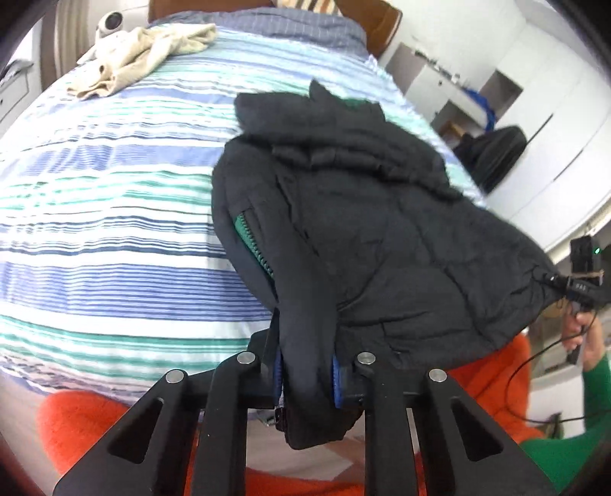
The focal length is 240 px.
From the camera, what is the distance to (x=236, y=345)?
0.182 m

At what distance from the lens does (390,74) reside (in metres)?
1.517

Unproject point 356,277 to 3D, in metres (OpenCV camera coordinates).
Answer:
(0.050, 0.022, 0.218)

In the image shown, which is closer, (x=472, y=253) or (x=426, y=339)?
(x=426, y=339)

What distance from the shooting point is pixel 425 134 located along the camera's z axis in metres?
0.641

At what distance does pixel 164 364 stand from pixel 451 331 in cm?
29.7

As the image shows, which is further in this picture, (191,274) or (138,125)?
(138,125)

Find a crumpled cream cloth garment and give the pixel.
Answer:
(145, 53)

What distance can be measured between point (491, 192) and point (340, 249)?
100.07 inches

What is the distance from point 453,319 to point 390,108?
0.761 meters

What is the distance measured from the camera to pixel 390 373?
6.6cm

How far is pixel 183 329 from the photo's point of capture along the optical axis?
171mm

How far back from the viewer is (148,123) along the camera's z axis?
283mm

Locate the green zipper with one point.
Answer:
[254,247]

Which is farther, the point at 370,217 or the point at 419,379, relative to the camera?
the point at 370,217

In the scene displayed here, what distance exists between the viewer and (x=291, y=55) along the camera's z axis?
28.46 inches

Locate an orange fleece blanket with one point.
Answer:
(84, 424)

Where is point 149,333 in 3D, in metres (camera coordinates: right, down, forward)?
(-0.128, 0.066, 0.158)

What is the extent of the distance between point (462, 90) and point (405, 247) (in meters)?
2.160

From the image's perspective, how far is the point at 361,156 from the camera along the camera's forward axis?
0.337 m
